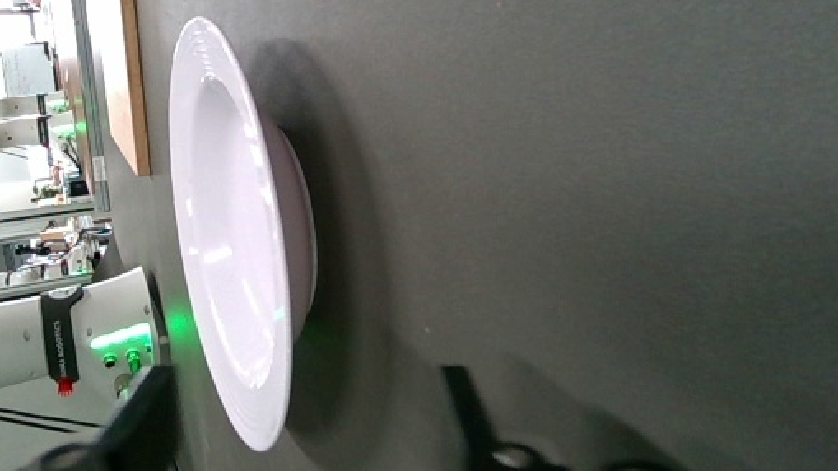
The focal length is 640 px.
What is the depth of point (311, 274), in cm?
28.9
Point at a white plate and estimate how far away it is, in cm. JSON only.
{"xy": [239, 191], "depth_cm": 36.9}
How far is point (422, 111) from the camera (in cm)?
20.1
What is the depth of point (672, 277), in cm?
12.5
